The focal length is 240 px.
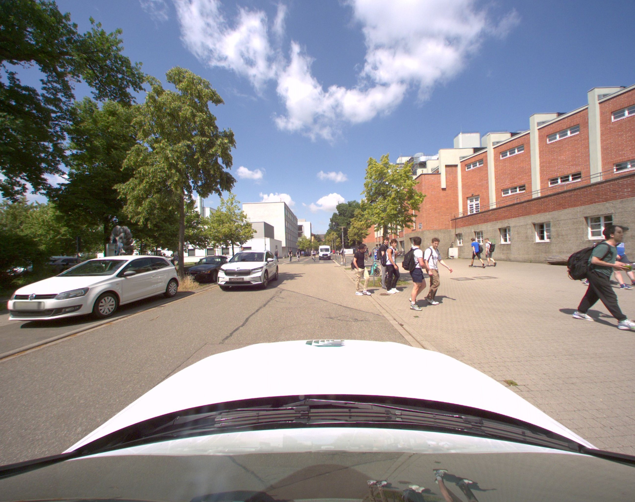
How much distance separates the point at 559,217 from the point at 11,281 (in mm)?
27299

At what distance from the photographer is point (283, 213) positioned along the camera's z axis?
68551 mm

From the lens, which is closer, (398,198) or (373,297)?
(373,297)

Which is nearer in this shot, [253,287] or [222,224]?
[253,287]

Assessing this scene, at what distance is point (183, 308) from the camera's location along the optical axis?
6.66 m

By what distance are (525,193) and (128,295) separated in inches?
1048

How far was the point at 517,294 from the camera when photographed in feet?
22.1

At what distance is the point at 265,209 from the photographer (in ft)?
225

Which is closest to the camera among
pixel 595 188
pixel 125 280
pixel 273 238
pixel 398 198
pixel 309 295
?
pixel 125 280

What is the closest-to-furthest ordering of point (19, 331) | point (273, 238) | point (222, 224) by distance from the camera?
1. point (19, 331)
2. point (222, 224)
3. point (273, 238)

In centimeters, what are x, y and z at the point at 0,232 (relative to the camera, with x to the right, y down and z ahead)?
(-1357, -69, 1002)

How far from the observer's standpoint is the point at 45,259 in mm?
10617

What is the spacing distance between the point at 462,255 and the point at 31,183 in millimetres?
31525

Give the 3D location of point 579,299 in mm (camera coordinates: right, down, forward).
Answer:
(4873, 923, 4494)

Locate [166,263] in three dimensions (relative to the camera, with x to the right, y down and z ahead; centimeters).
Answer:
(-531, 47, 812)

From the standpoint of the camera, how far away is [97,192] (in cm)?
1591

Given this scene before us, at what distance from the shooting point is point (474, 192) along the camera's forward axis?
77.5 feet

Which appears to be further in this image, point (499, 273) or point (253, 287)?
point (499, 273)

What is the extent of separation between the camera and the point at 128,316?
19.2ft

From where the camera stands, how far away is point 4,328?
16.6 ft

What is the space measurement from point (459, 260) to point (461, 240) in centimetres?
451

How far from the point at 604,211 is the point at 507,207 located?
6.00m

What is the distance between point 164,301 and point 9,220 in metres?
73.9
